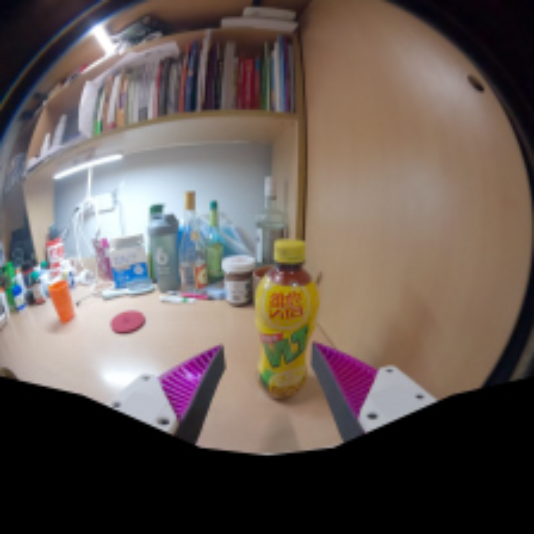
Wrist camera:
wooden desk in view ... true
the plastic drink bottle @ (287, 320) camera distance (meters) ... 0.198
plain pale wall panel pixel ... (406, 168)
